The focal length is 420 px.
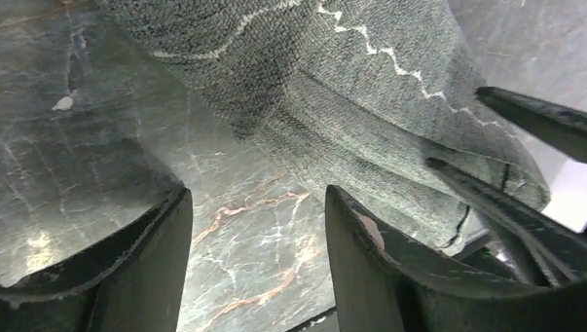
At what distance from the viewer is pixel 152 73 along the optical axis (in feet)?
0.379

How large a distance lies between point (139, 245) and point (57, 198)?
0.043 meters

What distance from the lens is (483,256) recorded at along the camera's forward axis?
0.493 metres

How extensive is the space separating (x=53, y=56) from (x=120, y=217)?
0.058 m

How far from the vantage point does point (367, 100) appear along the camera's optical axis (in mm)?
159

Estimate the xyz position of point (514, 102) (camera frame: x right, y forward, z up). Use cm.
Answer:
(8.4, 16.7, 2.5)

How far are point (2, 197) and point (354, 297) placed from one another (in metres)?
0.093

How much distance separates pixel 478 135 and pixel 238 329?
157 millimetres

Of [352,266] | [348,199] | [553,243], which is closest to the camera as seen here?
[352,266]

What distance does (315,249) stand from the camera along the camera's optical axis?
0.797 feet

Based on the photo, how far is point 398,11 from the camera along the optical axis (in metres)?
0.147

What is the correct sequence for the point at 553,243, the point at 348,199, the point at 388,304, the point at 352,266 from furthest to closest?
the point at 553,243, the point at 348,199, the point at 352,266, the point at 388,304

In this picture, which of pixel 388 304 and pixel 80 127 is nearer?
pixel 388 304

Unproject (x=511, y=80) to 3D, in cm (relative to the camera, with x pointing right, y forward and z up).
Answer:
(16.1, 32.0, 6.4)

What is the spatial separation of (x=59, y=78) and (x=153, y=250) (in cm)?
4.9

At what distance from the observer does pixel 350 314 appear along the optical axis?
0.342 ft

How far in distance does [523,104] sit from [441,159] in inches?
1.55

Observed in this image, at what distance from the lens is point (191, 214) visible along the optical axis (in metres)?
0.145

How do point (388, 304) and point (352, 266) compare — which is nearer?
point (388, 304)

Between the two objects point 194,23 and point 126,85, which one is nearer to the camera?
point 194,23

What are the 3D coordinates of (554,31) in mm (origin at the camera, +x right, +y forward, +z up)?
(198, 329, 103)

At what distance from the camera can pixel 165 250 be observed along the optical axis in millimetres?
104

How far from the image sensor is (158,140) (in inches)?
5.09
